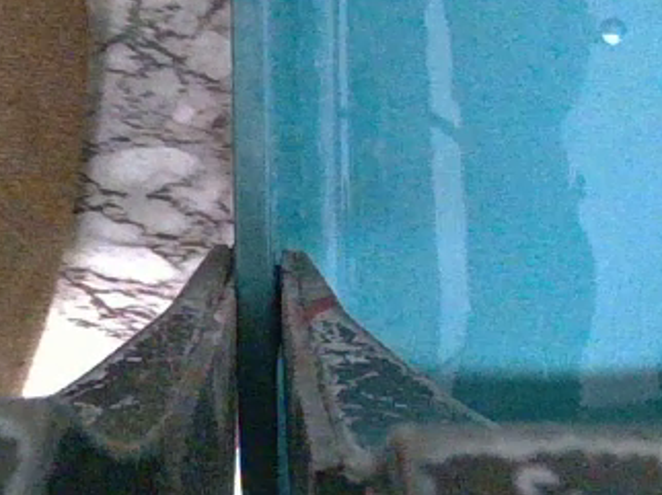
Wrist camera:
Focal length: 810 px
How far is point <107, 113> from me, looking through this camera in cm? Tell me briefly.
Its depth is about 18.3 cm.
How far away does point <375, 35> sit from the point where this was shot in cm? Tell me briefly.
Somewhere near 18.7 cm.
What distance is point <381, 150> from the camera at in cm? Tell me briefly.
The camera is 19.1 cm from point <381, 150>.
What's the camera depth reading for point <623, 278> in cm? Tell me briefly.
Somewhere near 19.6 cm.
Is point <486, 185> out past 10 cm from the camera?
yes
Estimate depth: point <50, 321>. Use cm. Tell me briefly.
Roughly 19.1 cm.
